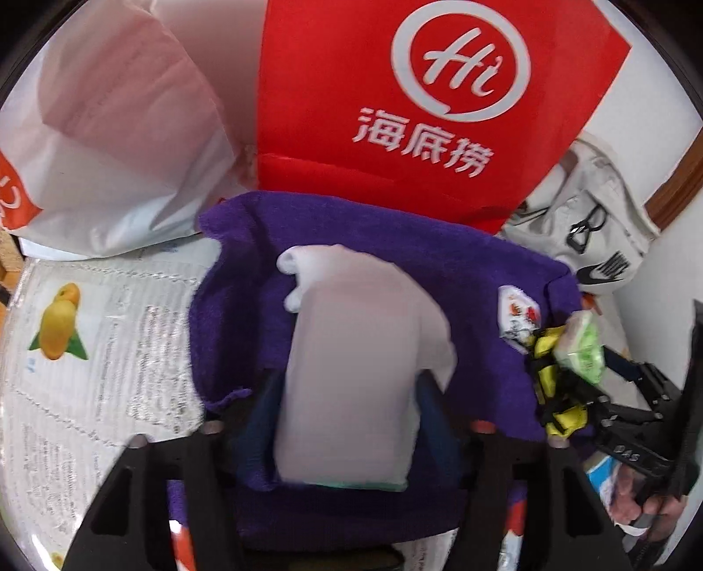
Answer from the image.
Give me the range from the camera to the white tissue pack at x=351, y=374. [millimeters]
101 mm
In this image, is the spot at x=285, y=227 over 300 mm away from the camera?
No
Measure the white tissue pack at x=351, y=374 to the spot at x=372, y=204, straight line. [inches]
6 in
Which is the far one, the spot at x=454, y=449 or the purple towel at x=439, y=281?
The purple towel at x=439, y=281
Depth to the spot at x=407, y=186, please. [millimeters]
182 mm
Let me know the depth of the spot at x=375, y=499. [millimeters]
126 mm
